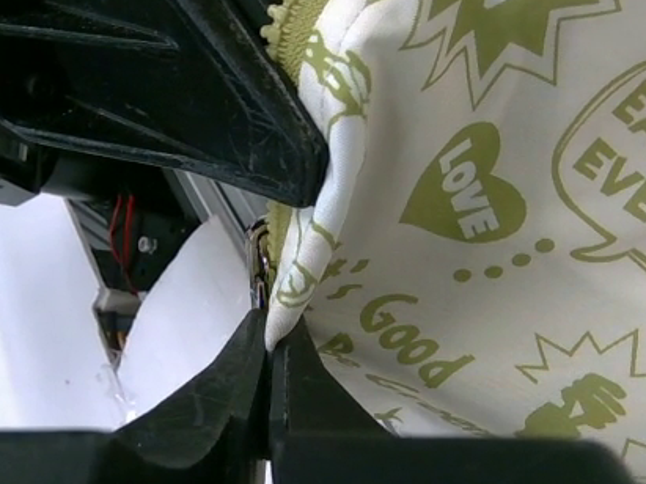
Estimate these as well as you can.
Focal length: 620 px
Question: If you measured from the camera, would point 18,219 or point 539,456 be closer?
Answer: point 539,456

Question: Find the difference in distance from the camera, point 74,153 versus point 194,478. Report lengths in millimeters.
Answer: 354

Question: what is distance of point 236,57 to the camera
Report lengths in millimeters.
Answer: 108

